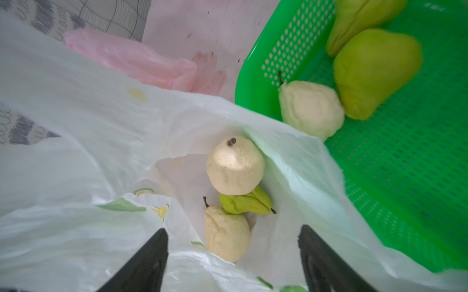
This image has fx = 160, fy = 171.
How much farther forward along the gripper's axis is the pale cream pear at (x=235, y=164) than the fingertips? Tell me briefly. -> Roughly 9.8 cm.
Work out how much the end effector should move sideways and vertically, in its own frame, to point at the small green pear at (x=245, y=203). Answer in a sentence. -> It's 1.9 cm right and 9.8 cm down in the gripper's frame.
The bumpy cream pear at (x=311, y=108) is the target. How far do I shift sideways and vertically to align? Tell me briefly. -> Just 9.0 cm right and 3.7 cm up.
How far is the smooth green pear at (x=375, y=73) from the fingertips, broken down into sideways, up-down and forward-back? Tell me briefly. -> You'd move 14.2 cm right, 7.3 cm up and 11.4 cm forward.
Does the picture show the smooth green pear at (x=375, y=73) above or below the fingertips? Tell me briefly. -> In the picture, the smooth green pear at (x=375, y=73) is above the fingertips.
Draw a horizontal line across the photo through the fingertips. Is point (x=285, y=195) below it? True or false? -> False.
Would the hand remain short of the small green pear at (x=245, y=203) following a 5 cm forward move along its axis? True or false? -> True
